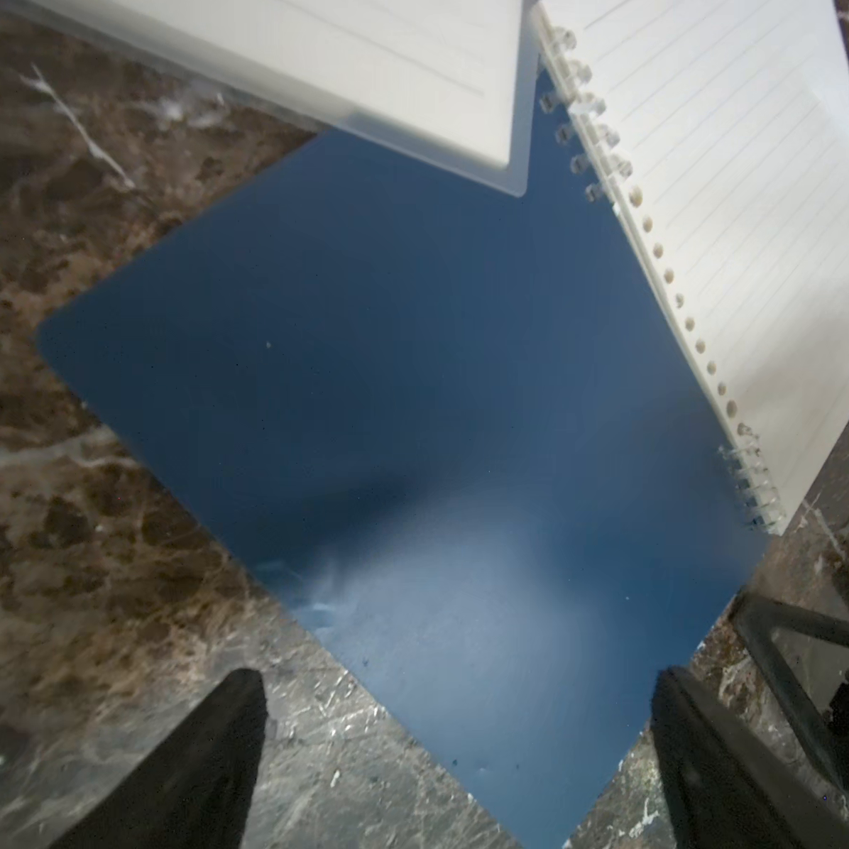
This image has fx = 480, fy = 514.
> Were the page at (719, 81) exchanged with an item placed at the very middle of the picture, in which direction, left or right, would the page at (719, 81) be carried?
left
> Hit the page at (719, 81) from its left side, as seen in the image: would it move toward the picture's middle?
no
